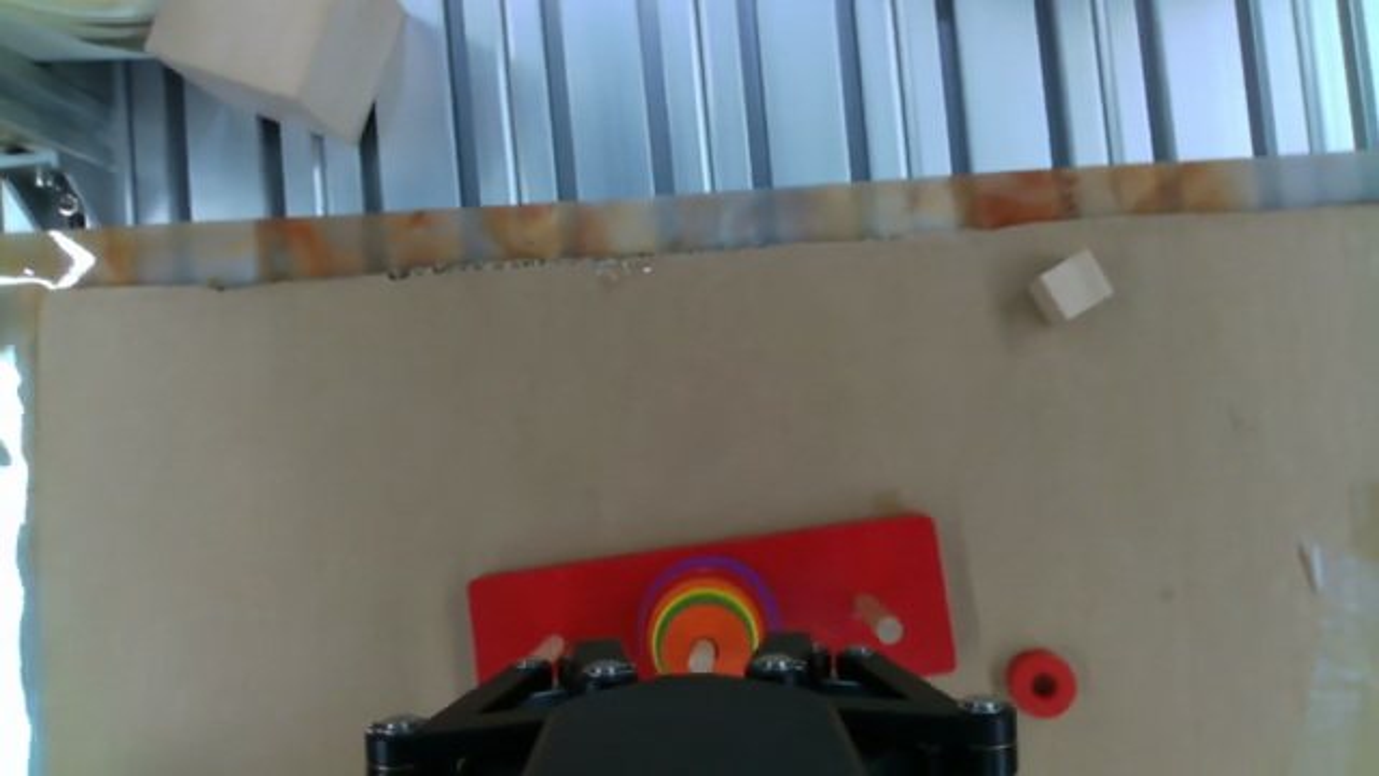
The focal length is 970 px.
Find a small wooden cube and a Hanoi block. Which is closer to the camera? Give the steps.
Small wooden cube: at (1069, 285), depth ≈ 36.5 cm
Hanoi block: at (705, 628), depth ≈ 32.4 cm
Comparison: 32.4 < 36.5
Closer: Hanoi block
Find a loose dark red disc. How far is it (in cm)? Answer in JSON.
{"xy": [1041, 680], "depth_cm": 37.5}
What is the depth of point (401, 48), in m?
0.407
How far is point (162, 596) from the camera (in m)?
0.390
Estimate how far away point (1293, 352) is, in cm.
38.0
